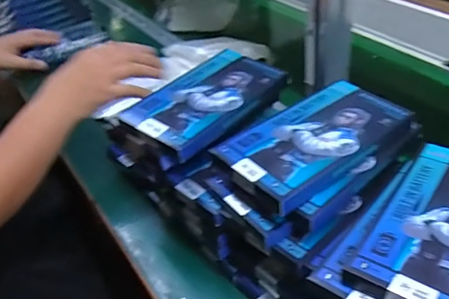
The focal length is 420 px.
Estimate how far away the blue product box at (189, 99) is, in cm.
44.3
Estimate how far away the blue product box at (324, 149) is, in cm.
37.3
